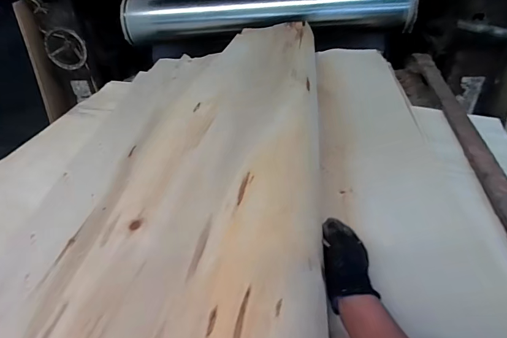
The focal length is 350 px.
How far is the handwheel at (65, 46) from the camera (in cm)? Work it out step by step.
Endpoints: (65, 27), (65, 70)
Physical span ≈ 16.0 cm
Apparent span = 70 - 27 = 43 px
Distance from the camera = focal length * physical span / apparent span = 350 * 16.0 / 43 = 130.2 cm
